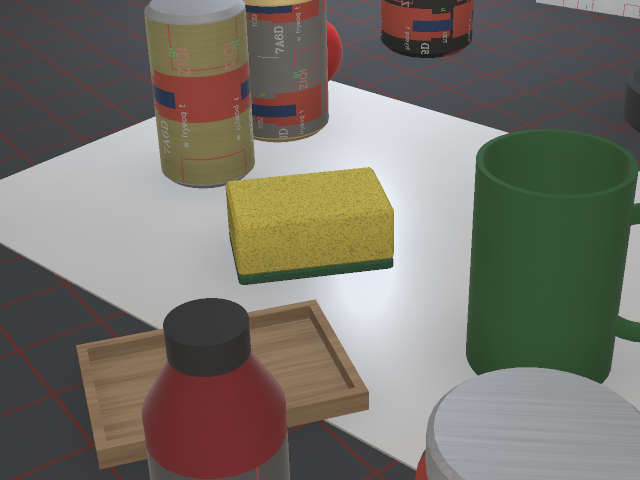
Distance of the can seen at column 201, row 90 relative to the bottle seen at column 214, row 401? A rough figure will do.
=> about 357 mm
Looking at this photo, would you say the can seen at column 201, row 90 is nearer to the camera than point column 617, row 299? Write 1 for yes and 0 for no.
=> 0
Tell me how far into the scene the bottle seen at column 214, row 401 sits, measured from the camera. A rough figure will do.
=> about 363 mm
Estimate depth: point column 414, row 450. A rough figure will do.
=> about 485 mm
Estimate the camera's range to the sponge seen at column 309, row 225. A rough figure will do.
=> about 600 mm
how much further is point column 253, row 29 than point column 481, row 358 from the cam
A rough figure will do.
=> about 217 mm
